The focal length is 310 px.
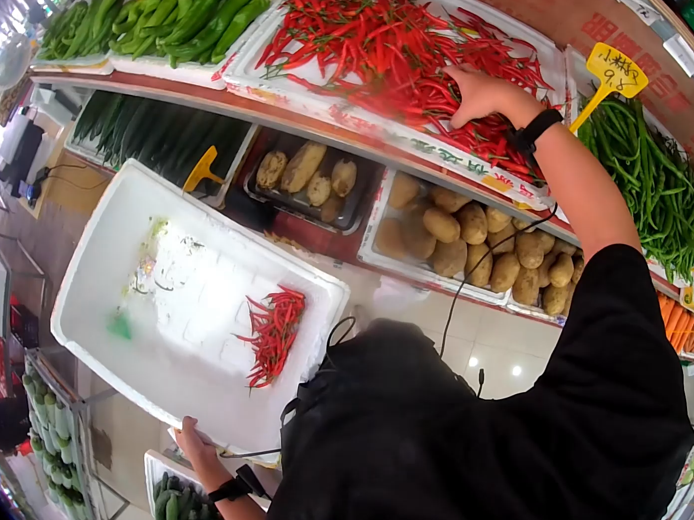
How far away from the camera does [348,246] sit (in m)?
0.794

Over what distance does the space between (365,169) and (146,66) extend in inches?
24.43

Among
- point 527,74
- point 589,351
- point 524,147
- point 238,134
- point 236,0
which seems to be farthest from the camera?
point 238,134

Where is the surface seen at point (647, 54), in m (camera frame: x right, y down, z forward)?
(0.673, -0.473, 0.303)

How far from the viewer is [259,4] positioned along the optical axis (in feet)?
1.284

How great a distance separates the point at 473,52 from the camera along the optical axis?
43.1 centimetres

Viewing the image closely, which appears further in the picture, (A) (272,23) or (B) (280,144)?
(B) (280,144)

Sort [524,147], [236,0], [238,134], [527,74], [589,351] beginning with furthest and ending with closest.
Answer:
[238,134]
[527,74]
[236,0]
[524,147]
[589,351]

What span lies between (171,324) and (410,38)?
0.902 meters

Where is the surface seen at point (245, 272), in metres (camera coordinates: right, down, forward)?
(-0.300, 0.039, 0.862)

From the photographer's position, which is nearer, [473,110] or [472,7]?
[473,110]

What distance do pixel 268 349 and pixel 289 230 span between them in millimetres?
330

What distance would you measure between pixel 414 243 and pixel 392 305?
0.403 m

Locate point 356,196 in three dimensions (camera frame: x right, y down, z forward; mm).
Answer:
(23, -174, 821)

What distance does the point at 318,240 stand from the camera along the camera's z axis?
0.818 m

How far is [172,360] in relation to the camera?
0.707 m

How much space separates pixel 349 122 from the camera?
412 millimetres

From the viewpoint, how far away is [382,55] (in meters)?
0.399

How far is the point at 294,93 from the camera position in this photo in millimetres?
413

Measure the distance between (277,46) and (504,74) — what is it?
1.444ft

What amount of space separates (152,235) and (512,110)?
3.011 ft

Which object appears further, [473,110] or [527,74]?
[527,74]

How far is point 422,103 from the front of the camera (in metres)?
0.398
